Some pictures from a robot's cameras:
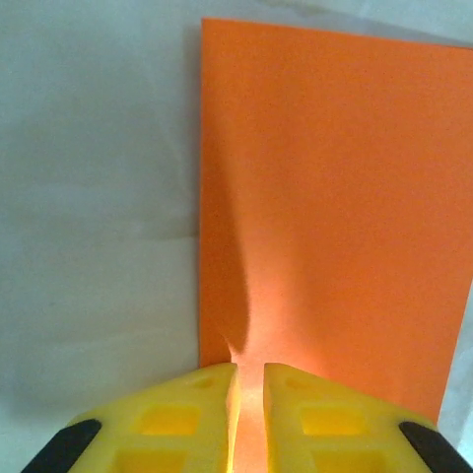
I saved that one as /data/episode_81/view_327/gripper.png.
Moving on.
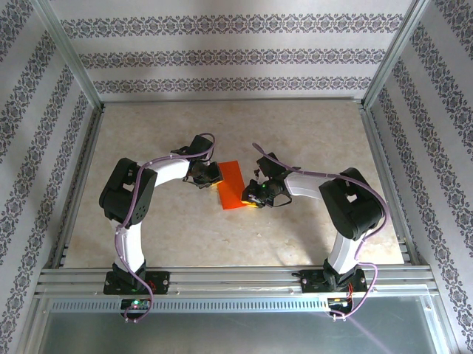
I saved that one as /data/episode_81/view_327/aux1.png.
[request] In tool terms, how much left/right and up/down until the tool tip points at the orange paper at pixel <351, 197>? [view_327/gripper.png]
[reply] 2.4 cm to the right / 4.1 cm up.
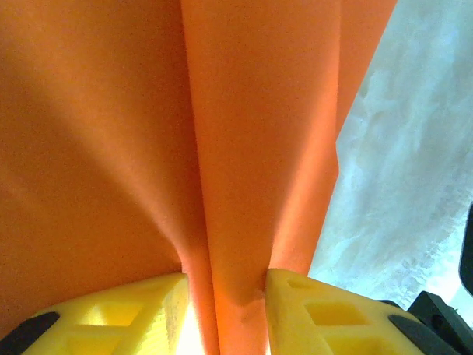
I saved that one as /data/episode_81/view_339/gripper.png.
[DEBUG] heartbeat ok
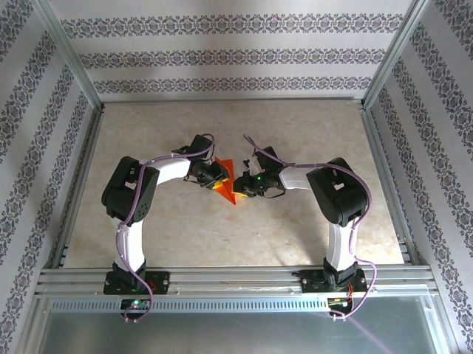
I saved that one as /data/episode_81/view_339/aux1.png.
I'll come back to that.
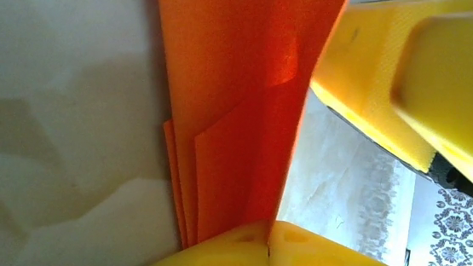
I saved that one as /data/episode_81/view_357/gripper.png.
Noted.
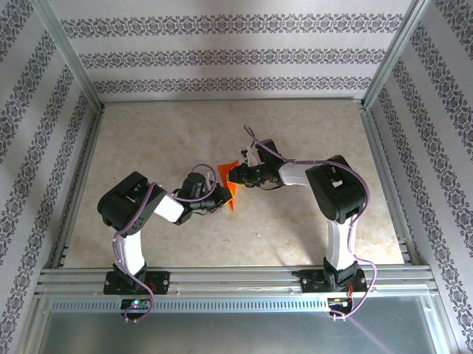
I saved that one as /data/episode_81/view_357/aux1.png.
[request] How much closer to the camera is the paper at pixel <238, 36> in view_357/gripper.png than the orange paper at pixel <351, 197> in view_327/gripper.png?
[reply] 2.5 cm.
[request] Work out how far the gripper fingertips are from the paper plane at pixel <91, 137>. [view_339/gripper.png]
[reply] 5.9 cm.
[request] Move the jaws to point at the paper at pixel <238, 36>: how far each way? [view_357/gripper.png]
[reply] 0.6 cm to the left / 5.7 cm up.
